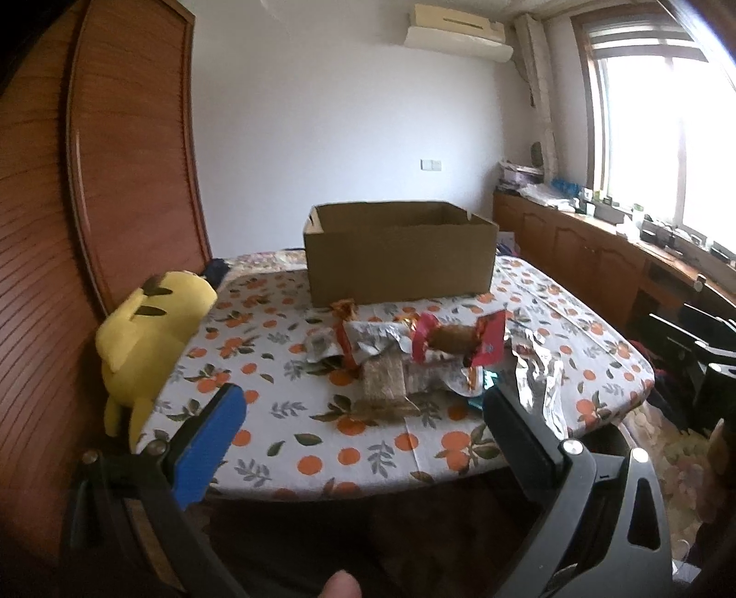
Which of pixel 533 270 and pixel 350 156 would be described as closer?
pixel 533 270

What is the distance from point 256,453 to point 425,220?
560 mm

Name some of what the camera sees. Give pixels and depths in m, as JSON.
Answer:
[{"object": "open box", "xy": [400, 262], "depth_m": 0.414}, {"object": "table", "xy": [275, 428], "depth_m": 0.243}, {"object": "yellow plush", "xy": [147, 331], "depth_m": 0.480}, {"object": "snacks", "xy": [405, 359], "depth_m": 0.306}]

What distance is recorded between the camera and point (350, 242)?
391mm

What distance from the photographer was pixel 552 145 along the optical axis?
1575 mm

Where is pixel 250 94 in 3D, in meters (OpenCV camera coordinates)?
(-0.879, -1.594, 1.570)

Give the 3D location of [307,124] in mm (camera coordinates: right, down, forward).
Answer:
(-435, -1345, 1769)

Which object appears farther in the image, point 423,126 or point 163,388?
point 423,126

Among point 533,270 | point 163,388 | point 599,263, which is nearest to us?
point 163,388

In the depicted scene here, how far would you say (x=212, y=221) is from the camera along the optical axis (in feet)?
6.619

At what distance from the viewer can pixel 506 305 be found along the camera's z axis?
1.407 feet

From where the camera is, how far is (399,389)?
0.859 feet

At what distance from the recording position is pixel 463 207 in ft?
7.258

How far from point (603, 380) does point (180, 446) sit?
0.410 metres

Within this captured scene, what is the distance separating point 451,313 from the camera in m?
0.415

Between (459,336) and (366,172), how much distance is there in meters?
2.012

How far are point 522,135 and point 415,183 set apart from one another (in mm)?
1167

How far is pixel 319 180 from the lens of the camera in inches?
78.54
